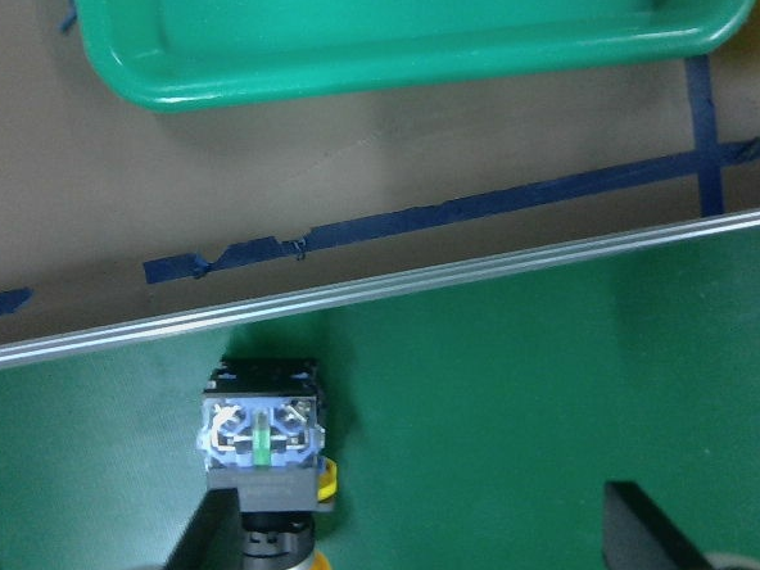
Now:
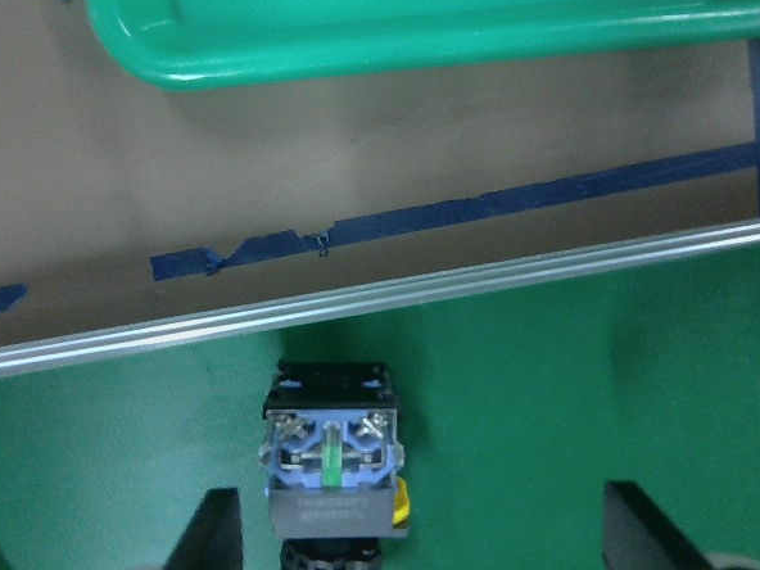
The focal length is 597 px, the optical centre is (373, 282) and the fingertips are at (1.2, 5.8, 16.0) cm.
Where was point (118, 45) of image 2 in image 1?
[111, 72]
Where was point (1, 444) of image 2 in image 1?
out of view
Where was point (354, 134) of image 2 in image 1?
[327, 148]
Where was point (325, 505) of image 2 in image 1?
[256, 481]
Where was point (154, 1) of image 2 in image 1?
[144, 33]
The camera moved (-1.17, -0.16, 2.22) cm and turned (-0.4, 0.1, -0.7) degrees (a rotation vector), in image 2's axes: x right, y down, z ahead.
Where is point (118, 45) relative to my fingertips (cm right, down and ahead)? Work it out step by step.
Same point in image 1: (111, 72)
Lens distortion: small
Without the rotation = (111, 72) rotated by (0.4, -0.1, 0.7) degrees = (112, 64)
Shift in y = 64 − 45 = 19 px
Pixels from centre = 64 − 282 = -218 px
Depth = (focal length × move down − pixels from centre × move ahead) / shift = (597 × (-0.16) − (-218) × 2.22) / 19 = (-95.52 − (-483.96)) / 19 = 388.44 / 19 = 20.4 cm
Right of the camera = (x − centre x) × depth / focal length = (118 − 373) × 20.4 / 597 = -8.7 cm
Down from the camera = (y − centre y) × depth / focal length = (45 − 282) × 20.4 / 597 = -8.1 cm
Offset = (right, down, depth) − fingertips = (-8.7, -8.1, 20.4) − (1.2, 5.8, 16.0) = (-9.9, -13.9, 4.4) cm
Between the fingers? no
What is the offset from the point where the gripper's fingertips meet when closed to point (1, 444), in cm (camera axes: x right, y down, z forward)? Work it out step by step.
Same point in image 1: out of view, so can't triangulate
Depth ≈ 17.8 cm
Right of the camera = (x − centre x) × depth / focal length = (1 − 373) × 17.8 / 597 = -11.1 cm
Down from the camera = (y − centre y) × depth / focal length = (444 − 282) × 17.8 / 597 = 4.8 cm
Offset = (right, down, depth) − fingertips = (-11.1, 4.8, 17.8) − (1.2, 5.8, 16.0) = (-12.3, -1.0, 1.8) cm
Between the fingers? no
